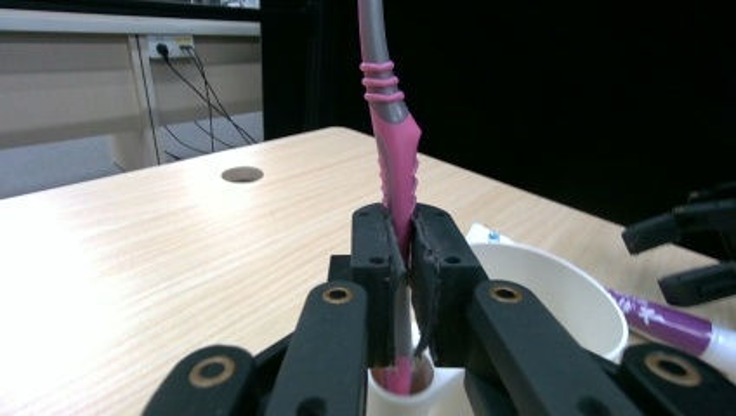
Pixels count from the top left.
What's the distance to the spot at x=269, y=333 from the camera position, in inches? roughly 9.6 in
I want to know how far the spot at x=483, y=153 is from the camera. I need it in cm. roughly 80.9 cm
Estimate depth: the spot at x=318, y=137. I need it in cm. roughly 61.6 cm
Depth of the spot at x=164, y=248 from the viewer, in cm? roughly 31.2 cm
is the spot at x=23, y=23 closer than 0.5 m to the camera no
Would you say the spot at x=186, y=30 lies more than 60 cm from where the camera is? yes
